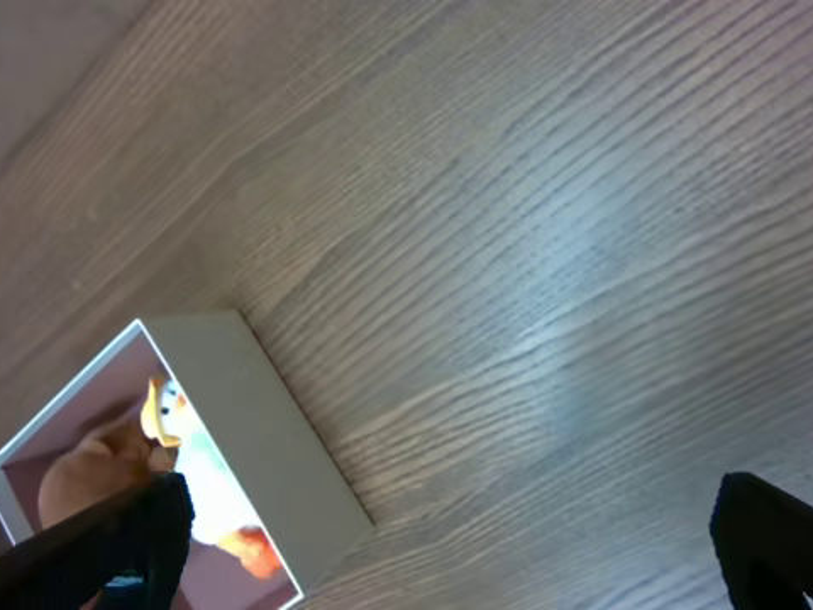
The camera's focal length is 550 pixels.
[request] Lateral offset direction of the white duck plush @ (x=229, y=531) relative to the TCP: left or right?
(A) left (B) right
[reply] (A) left
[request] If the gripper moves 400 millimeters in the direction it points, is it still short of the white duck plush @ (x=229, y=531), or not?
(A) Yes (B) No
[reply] (B) No
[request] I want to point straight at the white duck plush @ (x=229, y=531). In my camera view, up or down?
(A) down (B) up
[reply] (A) down
